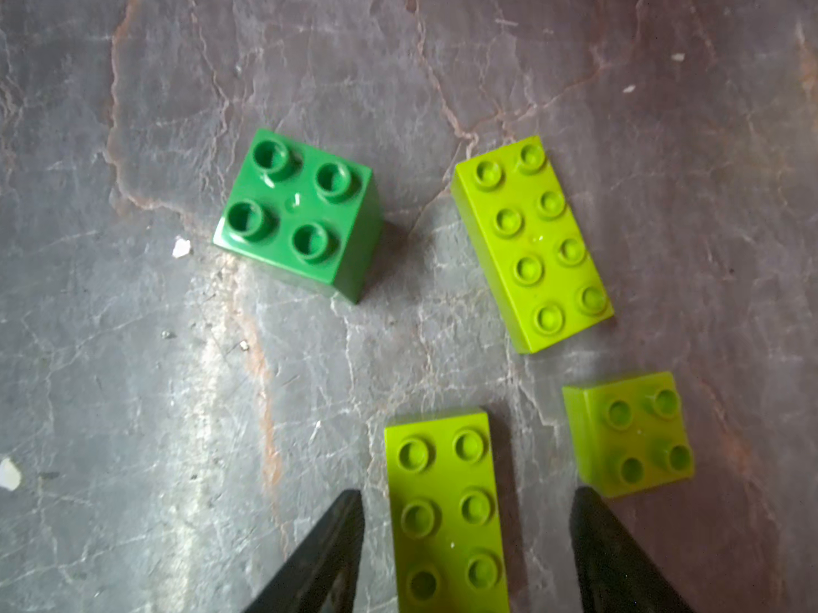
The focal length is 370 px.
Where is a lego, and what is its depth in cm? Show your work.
Pixel: (303, 216)
Opposite edges: (284, 272), (328, 153)
Apparent span = sqrt((328 - 284)^2 + (272 - 153)^2) = 127 px
Real span ≈ 3.0 cm
Depth = focal length * real span / apparent span = 370 * 3.0 / 127 = 8.7 cm
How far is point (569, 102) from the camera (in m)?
0.154
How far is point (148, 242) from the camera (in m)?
0.127
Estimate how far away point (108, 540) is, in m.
0.114
